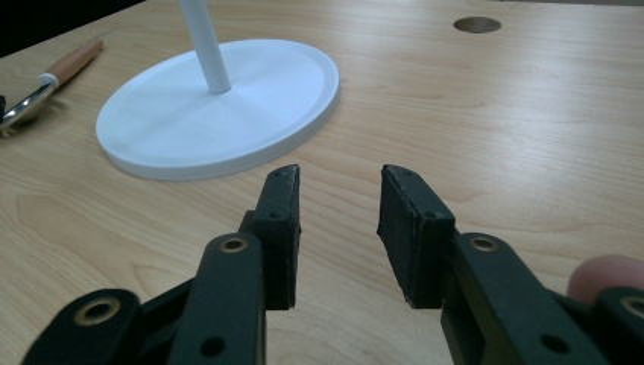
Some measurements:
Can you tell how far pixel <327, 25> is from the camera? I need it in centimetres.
The camera is 40.5 centimetres from pixel <327, 25>.
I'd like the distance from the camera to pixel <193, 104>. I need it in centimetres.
Looks like 27.8 centimetres.
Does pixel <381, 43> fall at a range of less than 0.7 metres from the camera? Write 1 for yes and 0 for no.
1
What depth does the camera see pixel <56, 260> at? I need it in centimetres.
18.6 centimetres, roughly.
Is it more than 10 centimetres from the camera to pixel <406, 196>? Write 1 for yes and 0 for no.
0
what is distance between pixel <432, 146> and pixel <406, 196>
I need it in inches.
Approximately 5.9 inches.
